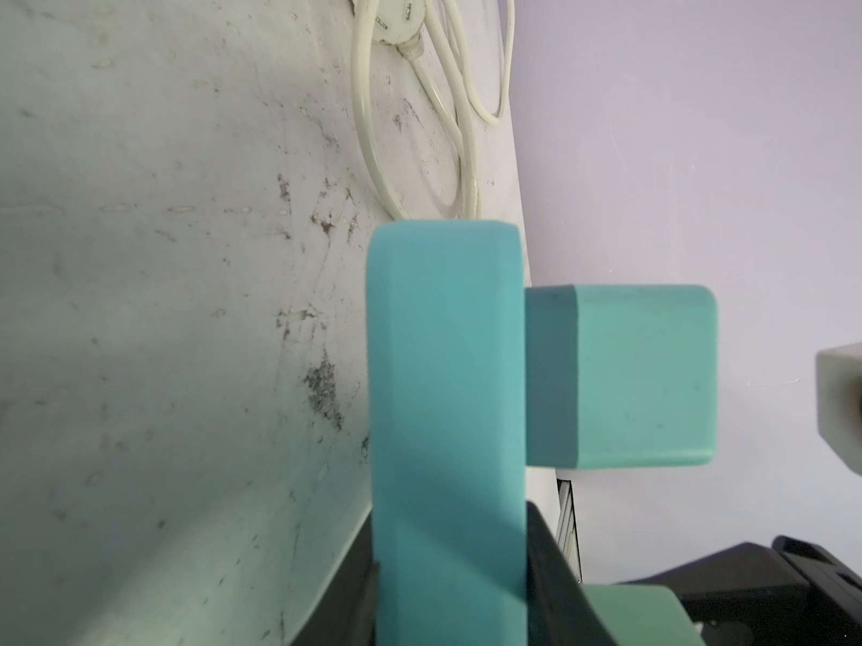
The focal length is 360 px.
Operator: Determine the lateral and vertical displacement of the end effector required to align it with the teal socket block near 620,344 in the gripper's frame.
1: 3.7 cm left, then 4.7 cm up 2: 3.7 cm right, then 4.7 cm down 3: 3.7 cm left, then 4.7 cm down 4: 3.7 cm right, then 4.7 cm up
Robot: 4
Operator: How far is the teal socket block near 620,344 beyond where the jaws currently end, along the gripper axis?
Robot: 0.8 cm
